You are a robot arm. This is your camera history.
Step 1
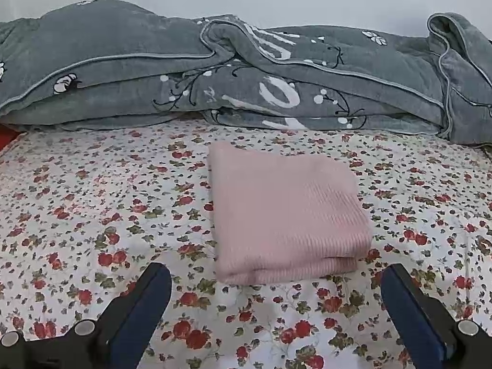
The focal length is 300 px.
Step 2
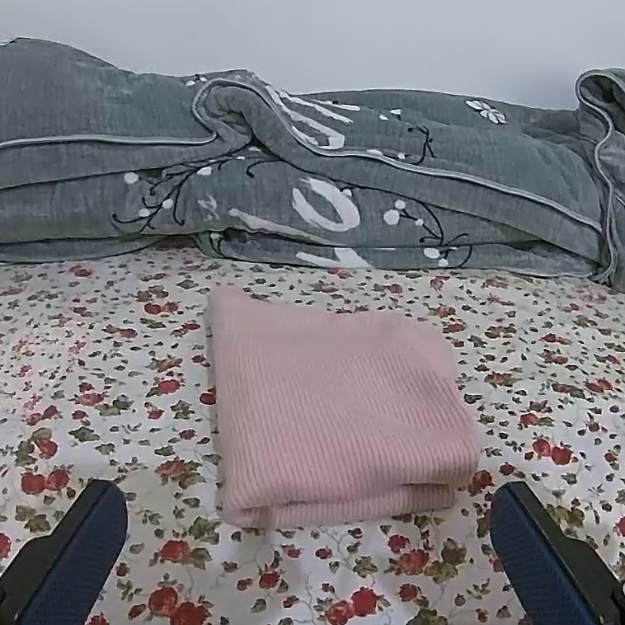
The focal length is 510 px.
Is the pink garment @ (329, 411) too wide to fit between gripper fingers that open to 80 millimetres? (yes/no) yes
